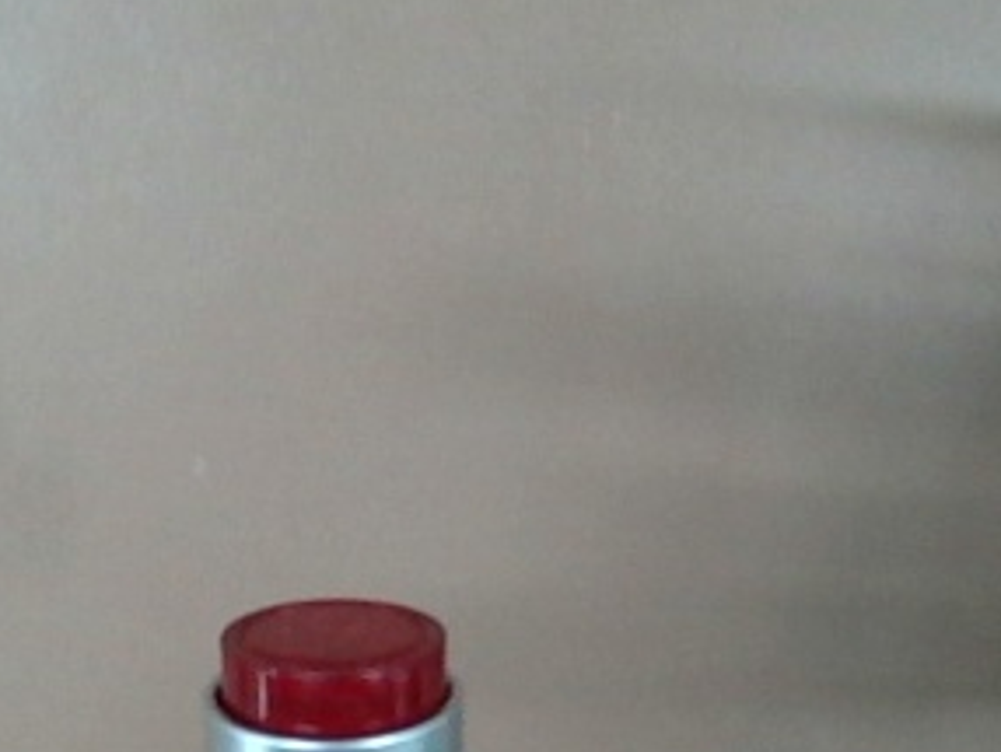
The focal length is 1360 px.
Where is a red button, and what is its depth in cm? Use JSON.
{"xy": [330, 666], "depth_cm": 13.2}
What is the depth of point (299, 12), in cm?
35.4
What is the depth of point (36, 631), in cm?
39.4
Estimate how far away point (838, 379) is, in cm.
38.7
